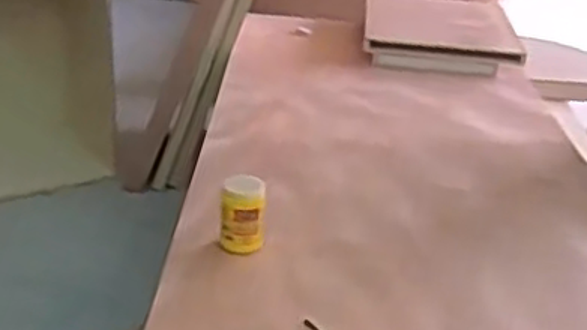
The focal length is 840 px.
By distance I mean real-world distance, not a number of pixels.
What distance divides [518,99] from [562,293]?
1150 mm

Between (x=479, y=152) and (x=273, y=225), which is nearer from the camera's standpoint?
(x=273, y=225)

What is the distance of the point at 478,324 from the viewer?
1.656 metres

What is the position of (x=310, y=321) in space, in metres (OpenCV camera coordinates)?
(0.032, 0.299, 1.609)

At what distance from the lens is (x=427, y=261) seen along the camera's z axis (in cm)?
185.0

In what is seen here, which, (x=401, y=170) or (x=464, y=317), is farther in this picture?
(x=401, y=170)

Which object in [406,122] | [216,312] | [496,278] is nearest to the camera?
[216,312]

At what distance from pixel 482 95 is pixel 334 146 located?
0.735 m

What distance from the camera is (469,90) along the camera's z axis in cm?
284.2

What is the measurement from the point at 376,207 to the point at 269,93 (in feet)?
2.841

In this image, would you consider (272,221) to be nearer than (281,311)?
No

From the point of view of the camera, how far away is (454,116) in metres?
2.678

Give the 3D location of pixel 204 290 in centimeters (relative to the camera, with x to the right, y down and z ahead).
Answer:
(-17.5, 24.9, 169.0)

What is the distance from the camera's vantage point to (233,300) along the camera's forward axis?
5.463 feet

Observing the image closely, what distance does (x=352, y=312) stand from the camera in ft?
5.516

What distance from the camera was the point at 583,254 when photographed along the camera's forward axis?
1.852 metres

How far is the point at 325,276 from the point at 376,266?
0.403ft

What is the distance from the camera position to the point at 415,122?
260.3 centimetres

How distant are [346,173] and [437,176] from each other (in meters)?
0.234

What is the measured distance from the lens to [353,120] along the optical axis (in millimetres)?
2578

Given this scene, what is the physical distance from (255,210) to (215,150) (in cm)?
57.2

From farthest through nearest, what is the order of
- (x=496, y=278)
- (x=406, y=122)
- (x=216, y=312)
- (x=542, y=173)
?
(x=406, y=122), (x=542, y=173), (x=496, y=278), (x=216, y=312)

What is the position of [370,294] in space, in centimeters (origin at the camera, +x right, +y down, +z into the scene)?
(15.9, 27.0, 174.7)
